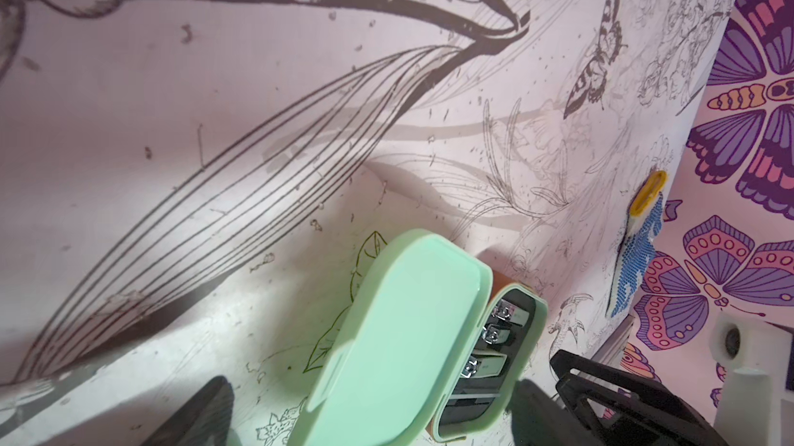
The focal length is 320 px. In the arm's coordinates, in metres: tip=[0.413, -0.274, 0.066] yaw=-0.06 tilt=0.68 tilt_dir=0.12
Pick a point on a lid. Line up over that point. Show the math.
Lid: pixel (392, 361)
Spot straight below the gripper: (337, 355)
Offset right in the image ≈ 0.032 m
Offset up in the image ≈ -0.027 m
Image right, in the arm's axes = (cos(yaw), sin(yaw)) = (cos(-0.06), sin(-0.06)) = (0.998, -0.060)
Image up, in the arm's axes = (-sin(yaw), cos(yaw)) = (0.060, 0.998)
Move = offset right * image right + offset up * image up = 0.032 * (0.998, -0.060) + (-0.027) * (0.060, 0.998) = (0.030, -0.029) m
Goal = tip + move = (0.413, -0.274) + (0.030, -0.029) = (0.443, -0.303) m
Length of the move = sqrt(0.030^2 + (-0.029)^2) = 0.042 m
Lined up before moving (within 0.02 m)? 0.042 >= 0.02, so no
